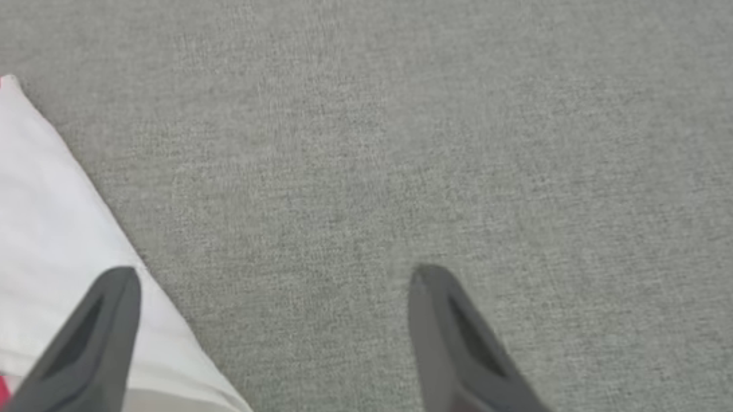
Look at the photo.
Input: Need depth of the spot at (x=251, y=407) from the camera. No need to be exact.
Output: 20 cm
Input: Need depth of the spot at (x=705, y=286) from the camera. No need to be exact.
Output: 23 cm
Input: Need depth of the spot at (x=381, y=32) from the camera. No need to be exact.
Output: 28 cm
